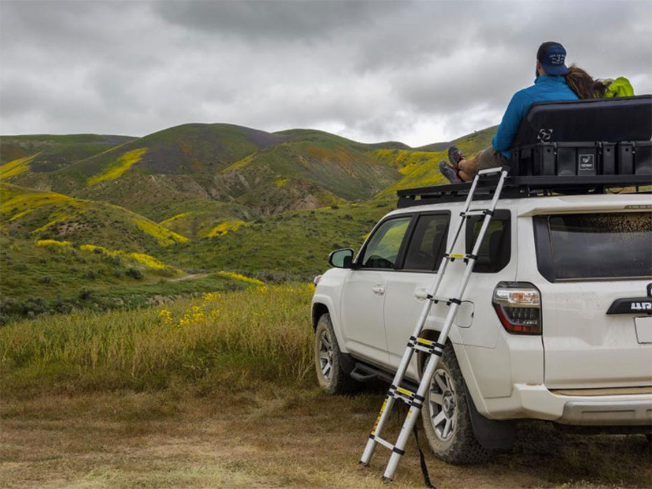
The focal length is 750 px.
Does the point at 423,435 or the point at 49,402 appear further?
the point at 49,402

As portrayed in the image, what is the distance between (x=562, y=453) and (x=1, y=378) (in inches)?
278

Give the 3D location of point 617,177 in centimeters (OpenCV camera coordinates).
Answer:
(203, -46, 520)

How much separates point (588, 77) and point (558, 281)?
7.89 feet

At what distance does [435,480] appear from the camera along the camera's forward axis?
5.09 metres

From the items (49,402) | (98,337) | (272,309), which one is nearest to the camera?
(49,402)

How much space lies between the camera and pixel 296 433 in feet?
22.4

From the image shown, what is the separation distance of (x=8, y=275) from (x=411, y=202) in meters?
22.7

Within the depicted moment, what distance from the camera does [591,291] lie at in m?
4.70

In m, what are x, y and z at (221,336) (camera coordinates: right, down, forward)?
(-1.43, 1.26, 10.20)

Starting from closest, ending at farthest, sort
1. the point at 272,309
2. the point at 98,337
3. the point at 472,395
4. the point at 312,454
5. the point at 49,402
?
the point at 472,395
the point at 312,454
the point at 49,402
the point at 98,337
the point at 272,309

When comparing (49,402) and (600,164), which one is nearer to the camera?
(600,164)

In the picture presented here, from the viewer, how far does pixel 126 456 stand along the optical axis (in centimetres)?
607

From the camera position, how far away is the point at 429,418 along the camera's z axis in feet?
18.5

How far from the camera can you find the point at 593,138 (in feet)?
18.1

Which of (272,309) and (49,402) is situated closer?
(49,402)

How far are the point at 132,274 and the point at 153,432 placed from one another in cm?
2431

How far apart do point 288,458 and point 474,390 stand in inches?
65.3

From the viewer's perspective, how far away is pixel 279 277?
36500mm

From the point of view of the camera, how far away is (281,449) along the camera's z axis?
6.14 m

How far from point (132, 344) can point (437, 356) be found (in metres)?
6.33

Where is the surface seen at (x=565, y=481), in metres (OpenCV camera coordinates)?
(1.65, 1.63, 5.13)

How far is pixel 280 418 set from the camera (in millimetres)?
7500
